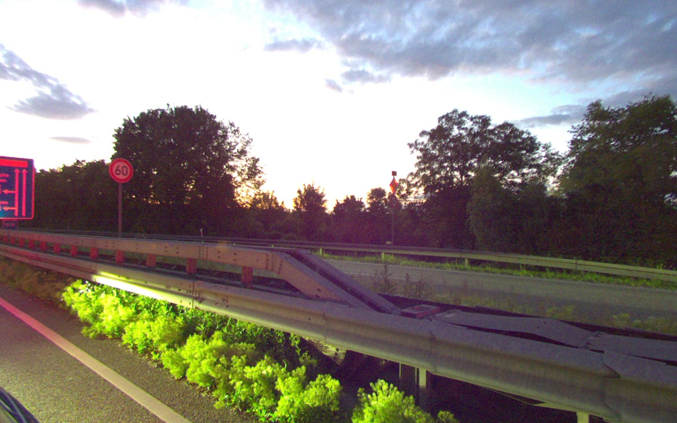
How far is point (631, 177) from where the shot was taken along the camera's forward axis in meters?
14.5

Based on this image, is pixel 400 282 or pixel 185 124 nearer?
pixel 400 282

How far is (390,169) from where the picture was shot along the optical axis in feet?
62.6

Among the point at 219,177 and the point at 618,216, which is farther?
the point at 219,177

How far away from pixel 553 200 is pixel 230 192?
2435 cm

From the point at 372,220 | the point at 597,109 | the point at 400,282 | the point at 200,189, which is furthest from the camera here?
the point at 372,220

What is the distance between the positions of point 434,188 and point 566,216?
49.8ft

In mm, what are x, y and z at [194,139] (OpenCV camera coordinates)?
(-12401, -6006, 35502)

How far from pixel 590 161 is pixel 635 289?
7.65 m

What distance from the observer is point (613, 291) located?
10.1 m

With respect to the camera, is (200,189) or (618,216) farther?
(200,189)

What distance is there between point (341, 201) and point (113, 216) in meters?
41.3

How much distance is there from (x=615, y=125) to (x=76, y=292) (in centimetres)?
1685

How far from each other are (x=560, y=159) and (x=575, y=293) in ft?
32.8

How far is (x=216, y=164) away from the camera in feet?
108

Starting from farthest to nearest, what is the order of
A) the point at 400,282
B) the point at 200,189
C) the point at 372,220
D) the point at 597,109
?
the point at 372,220 → the point at 200,189 → the point at 597,109 → the point at 400,282

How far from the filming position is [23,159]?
74.4ft

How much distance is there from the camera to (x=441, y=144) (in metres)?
32.9

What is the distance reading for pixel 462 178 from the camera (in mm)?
33567

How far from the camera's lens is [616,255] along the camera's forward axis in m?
15.0

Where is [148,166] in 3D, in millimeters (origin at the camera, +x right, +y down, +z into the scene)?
(-16675, -3799, 36171)

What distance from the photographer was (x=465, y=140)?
3436 centimetres

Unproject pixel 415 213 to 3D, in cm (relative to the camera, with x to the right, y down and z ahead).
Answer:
(647, 13, 3427)
